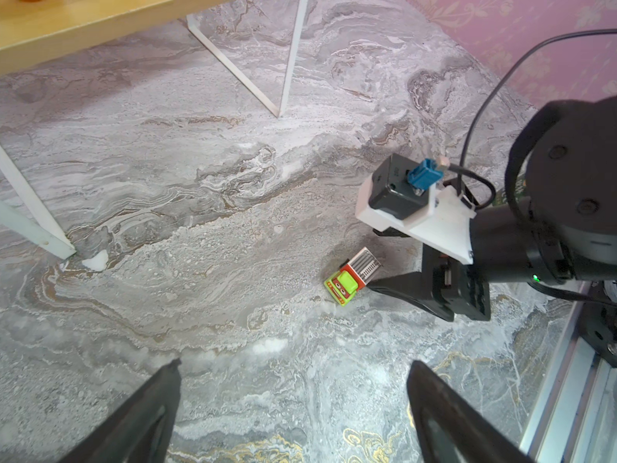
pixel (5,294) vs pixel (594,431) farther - pixel (594,431)
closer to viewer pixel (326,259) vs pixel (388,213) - pixel (388,213)
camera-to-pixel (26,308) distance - 21 centimetres
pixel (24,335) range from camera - 20 centimetres
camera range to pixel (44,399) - 19 centimetres
